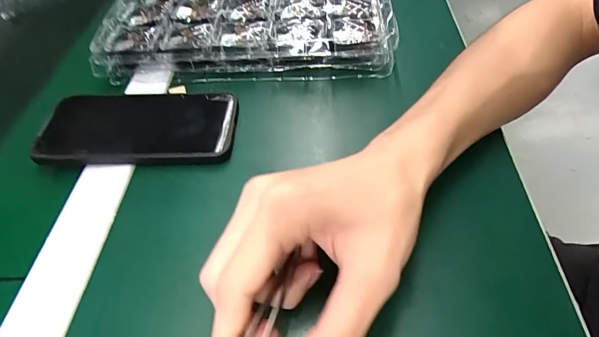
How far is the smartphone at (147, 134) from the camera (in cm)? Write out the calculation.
Edge pixels: (42, 130), (236, 128)
Physical size across the line of sight ≈ 16.2 cm
Size in the image = sqrt((236 - 42)^2 + (130 - 128)^2) = 194 px
Focal length ≈ 390 px
Distance = focal length * physical size / size in the image = 390 * 16.2 / 194 = 32.6 cm
